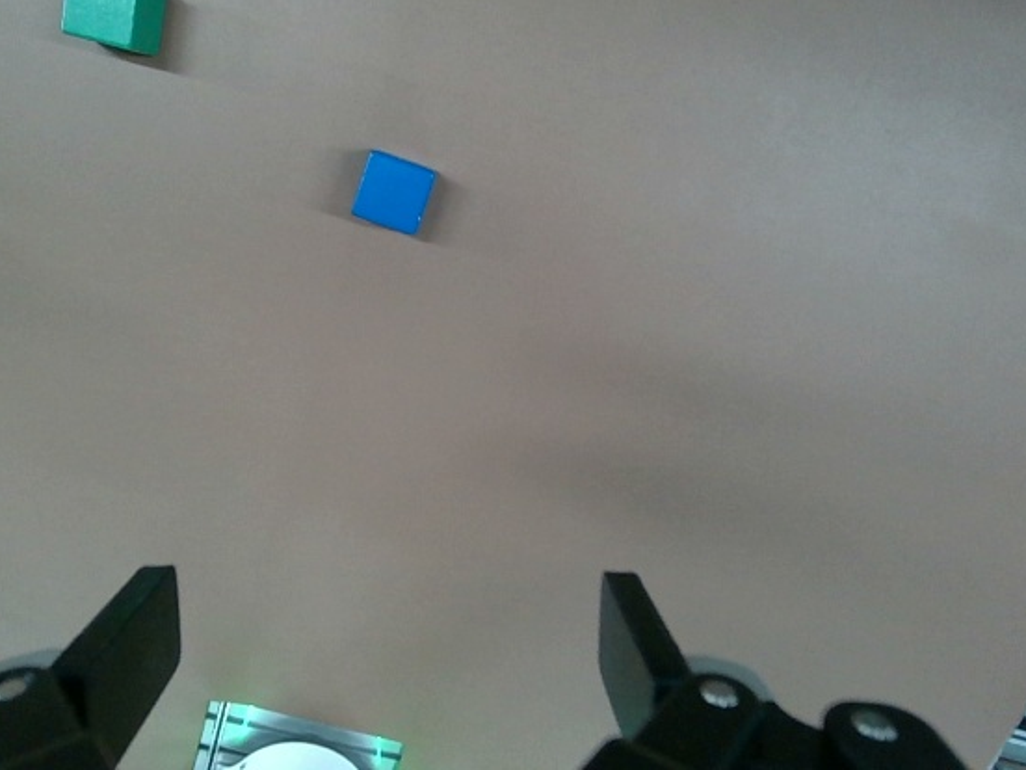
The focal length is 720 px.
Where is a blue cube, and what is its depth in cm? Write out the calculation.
Pixel: (394, 190)
Edge pixels: (359, 181), (430, 205)
Apparent span = sqrt((430 - 359)**2 + (205 - 181)**2) = 75 px
Physical span ~ 5.4 cm
Depth = focal length * physical span / apparent span = 720 * 5.4 / 75 = 51.8 cm
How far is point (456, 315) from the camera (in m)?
0.599
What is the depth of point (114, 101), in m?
0.552
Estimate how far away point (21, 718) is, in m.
0.100
